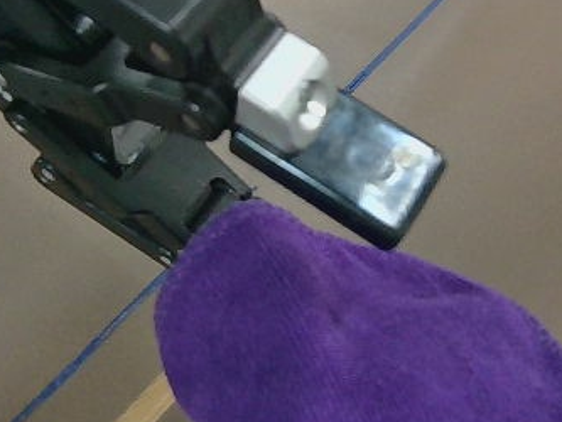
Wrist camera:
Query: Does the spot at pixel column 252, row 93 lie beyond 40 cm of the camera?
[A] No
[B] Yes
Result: A
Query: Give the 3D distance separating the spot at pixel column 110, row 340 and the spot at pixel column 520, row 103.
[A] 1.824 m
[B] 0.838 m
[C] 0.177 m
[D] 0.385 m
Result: D
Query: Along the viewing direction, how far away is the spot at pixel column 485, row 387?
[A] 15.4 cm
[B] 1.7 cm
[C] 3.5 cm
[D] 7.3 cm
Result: A
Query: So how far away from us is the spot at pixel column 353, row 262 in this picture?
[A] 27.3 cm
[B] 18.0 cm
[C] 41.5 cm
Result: B
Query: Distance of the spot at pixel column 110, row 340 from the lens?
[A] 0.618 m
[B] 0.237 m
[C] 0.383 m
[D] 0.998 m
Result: A
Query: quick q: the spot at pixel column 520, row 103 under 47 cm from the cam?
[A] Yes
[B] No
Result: B
